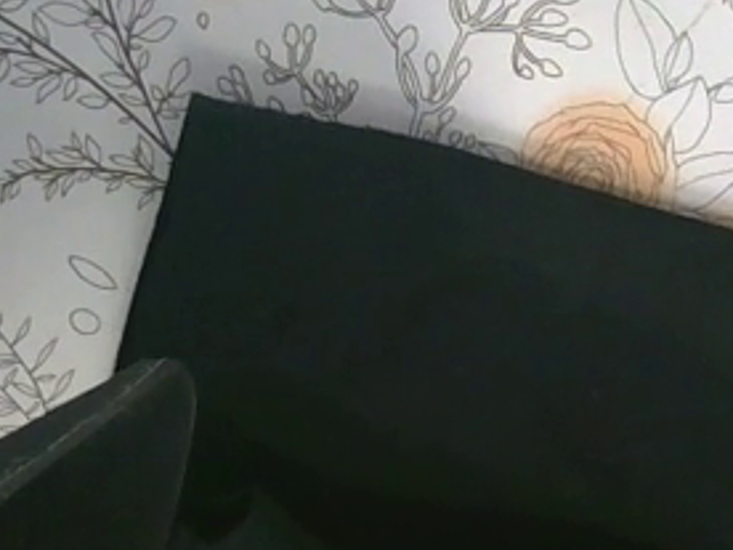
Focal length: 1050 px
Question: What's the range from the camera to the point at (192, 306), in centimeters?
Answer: 23.3 cm

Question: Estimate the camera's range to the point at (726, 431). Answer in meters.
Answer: 0.259 m

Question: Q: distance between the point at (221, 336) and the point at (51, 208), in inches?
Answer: 1.8 in

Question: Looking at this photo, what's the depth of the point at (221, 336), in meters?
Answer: 0.235 m

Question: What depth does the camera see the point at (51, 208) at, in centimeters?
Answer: 22.3 cm

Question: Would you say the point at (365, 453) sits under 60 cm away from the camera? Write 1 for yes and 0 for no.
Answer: 1

